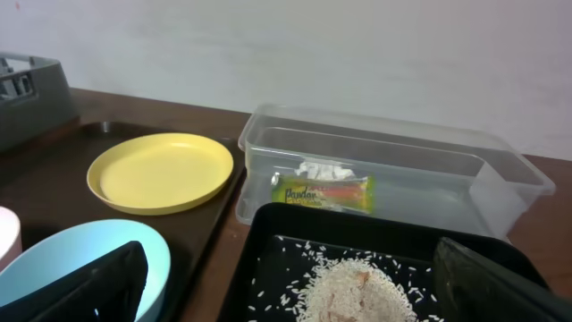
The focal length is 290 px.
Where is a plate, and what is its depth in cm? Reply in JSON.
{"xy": [164, 171], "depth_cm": 40.5}
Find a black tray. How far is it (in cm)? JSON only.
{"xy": [352, 233], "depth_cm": 30.6}
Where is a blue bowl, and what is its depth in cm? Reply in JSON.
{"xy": [80, 244], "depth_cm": 25.0}
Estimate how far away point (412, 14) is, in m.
0.481
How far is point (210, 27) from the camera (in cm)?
55.2
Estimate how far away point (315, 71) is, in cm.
55.6
